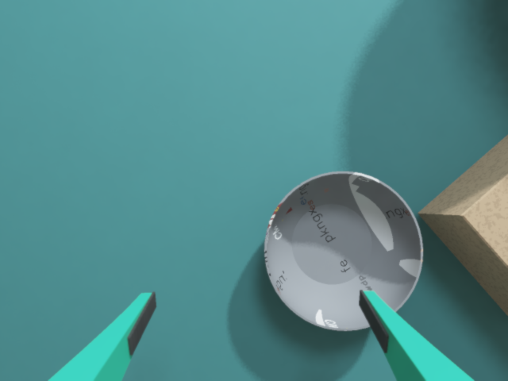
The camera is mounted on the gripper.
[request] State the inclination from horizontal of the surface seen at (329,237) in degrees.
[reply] about 0°
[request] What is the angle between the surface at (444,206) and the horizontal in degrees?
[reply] about 90°
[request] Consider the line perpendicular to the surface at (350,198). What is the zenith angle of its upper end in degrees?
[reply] about 37°
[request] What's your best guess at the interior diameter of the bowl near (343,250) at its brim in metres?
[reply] about 0.092 m
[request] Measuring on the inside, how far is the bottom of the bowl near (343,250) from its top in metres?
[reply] about 0.029 m
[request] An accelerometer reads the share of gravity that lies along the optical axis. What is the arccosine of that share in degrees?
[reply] about 3°
